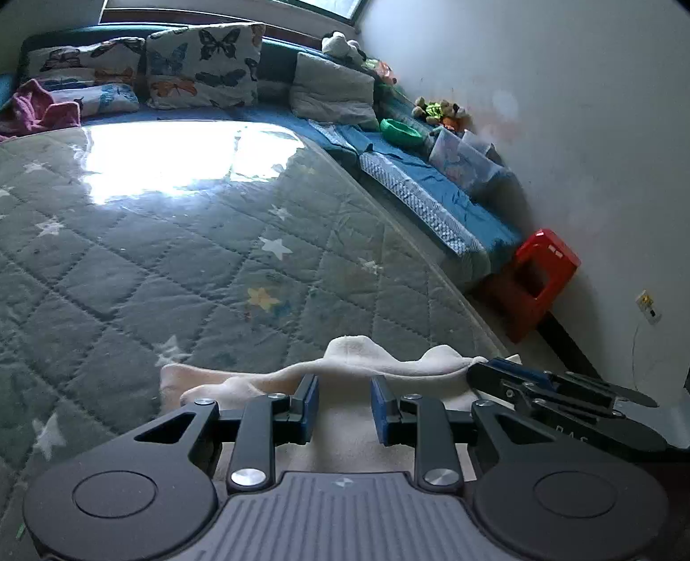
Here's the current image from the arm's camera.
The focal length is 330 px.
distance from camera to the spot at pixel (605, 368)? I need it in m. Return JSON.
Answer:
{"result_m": 1.42}
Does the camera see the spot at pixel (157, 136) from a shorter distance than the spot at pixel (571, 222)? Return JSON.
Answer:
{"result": true}
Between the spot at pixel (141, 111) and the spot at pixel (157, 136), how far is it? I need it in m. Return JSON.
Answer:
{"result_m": 1.14}
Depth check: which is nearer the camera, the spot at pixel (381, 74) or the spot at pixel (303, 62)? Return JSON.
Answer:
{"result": "spot at pixel (303, 62)"}
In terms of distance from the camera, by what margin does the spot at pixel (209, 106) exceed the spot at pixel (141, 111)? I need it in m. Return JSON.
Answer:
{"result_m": 0.28}
